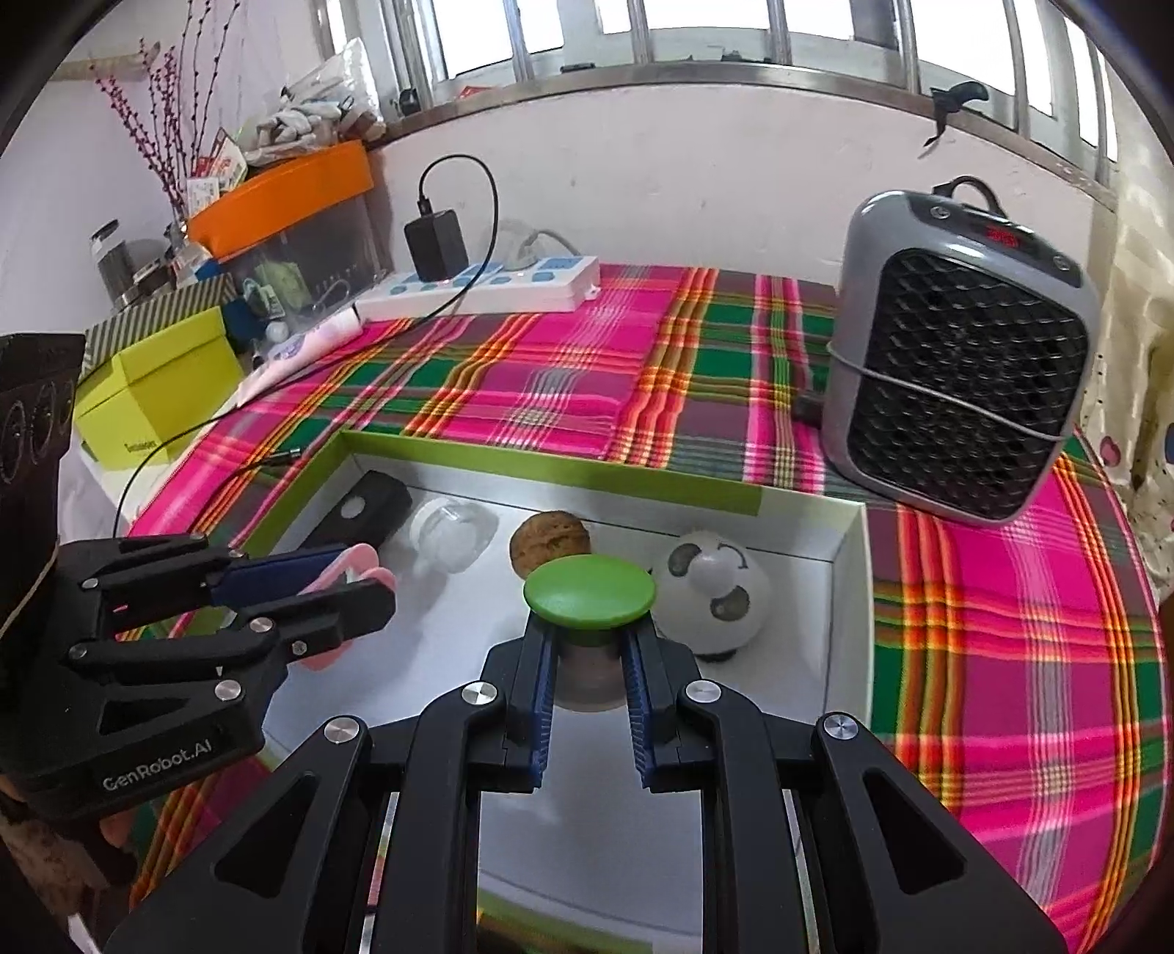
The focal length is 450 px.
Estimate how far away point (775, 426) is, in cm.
21.7
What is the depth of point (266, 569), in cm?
12.6
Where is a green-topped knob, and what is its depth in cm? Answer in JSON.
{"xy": [588, 591], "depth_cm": 10.8}
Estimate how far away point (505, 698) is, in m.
0.079
